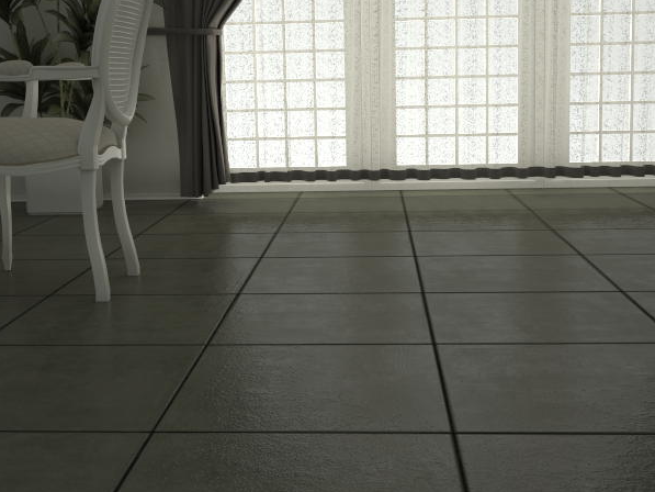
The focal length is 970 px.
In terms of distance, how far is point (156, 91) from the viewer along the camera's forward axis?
544cm

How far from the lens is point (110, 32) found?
2875 millimetres

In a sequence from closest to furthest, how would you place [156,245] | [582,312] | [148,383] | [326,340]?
1. [148,383]
2. [326,340]
3. [582,312]
4. [156,245]

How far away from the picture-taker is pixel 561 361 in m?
2.33

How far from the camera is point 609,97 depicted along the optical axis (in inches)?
208

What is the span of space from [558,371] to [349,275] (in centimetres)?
121

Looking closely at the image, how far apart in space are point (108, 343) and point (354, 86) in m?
3.06

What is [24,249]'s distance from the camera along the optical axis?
13.0ft

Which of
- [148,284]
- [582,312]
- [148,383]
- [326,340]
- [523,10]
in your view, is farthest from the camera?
[523,10]

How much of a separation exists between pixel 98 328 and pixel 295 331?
21.9 inches

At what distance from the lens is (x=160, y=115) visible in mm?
5463

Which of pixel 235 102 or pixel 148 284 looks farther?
pixel 235 102

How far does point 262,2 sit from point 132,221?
1.45 m

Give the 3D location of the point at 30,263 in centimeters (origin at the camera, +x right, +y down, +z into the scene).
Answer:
(-114, 6, 369)

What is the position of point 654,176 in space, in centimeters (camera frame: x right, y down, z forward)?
(189, -41, 564)

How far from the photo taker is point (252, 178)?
542 cm

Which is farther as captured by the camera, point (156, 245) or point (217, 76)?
point (217, 76)

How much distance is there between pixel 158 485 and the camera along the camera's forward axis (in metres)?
1.67

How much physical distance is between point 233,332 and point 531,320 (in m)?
0.83

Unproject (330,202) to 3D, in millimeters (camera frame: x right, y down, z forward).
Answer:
(17, -235, 5245)

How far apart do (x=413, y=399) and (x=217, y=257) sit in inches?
69.7

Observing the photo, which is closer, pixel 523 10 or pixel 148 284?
pixel 148 284

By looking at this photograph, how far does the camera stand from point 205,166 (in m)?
5.14
